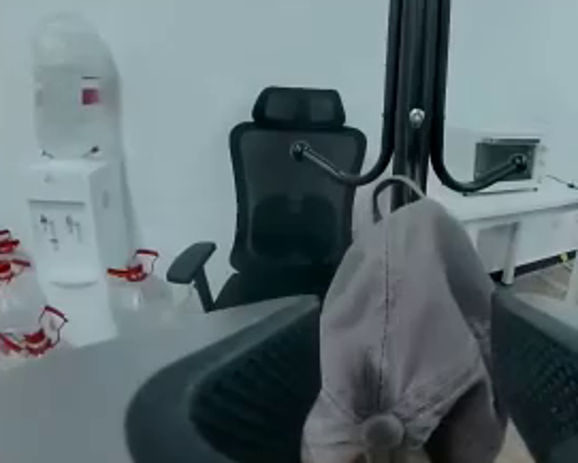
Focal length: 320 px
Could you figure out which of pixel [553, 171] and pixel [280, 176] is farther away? pixel [553, 171]
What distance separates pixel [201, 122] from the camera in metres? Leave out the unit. 1.43
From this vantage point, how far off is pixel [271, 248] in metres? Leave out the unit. 1.38
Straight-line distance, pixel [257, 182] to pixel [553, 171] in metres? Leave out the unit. 1.82
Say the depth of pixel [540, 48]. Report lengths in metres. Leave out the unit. 1.27
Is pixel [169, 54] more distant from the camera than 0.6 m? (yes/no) yes
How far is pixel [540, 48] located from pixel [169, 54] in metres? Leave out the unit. 2.00
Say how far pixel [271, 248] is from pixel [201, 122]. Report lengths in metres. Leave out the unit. 0.62
